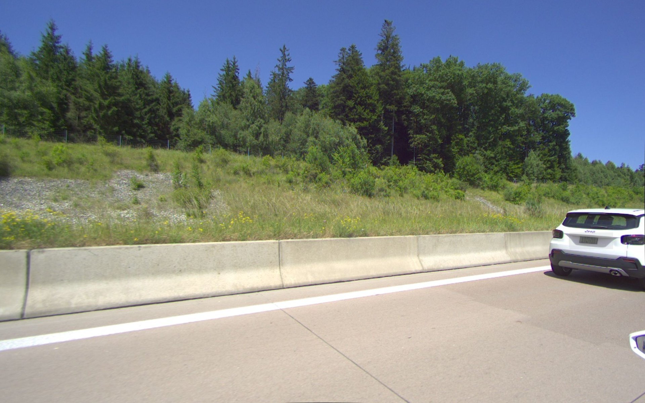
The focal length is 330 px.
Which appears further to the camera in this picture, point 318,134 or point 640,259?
point 318,134

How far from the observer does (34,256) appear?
4342 mm

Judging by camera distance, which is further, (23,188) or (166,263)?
(23,188)

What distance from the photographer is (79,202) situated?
25.4 meters

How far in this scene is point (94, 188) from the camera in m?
27.9

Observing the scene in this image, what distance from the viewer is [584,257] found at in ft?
16.5

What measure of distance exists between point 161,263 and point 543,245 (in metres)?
6.12

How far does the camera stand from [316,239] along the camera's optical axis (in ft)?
21.3

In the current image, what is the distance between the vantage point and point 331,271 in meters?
6.49

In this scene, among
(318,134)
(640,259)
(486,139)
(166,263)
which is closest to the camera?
(166,263)

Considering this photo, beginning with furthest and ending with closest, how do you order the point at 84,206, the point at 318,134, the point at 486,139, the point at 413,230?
the point at 486,139 > the point at 318,134 > the point at 84,206 > the point at 413,230

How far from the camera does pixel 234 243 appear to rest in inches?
223

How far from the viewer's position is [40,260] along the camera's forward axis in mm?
4395

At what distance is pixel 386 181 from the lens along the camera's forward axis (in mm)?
47842

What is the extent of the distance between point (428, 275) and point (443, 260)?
1.25 meters

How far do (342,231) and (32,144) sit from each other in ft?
124

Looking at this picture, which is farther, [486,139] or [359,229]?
[486,139]

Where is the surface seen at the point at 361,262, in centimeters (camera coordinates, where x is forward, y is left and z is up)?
(696, -78, -118)

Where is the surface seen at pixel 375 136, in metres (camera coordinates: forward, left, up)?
(66.01, -9.98, 12.88)

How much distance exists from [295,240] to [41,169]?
32164 millimetres

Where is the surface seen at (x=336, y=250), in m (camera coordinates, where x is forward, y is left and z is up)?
(6.69, -0.23, -0.90)

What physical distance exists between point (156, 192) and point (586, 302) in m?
31.4

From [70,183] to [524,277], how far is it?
32.9 meters
